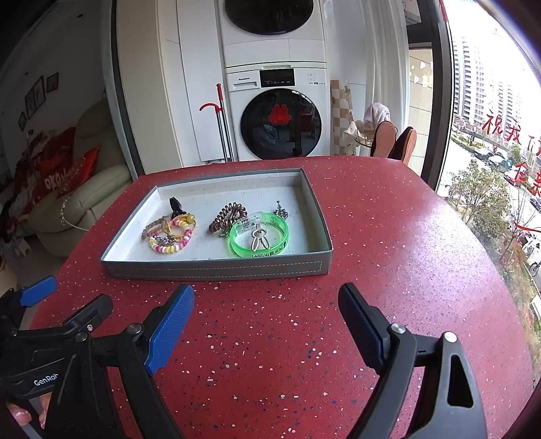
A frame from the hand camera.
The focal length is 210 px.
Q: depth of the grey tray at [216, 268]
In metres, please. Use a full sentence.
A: The grey tray at [216, 268] appears at a camera distance of 0.211 m.
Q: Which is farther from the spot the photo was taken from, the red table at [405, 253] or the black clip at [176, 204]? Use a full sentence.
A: In terms of distance to the camera, between the red table at [405, 253] and the black clip at [176, 204] the larger belongs to the black clip.
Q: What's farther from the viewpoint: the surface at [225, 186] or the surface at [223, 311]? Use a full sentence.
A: Of the surface at [225, 186] and the surface at [223, 311], the more distant from the viewpoint is the surface at [225, 186].
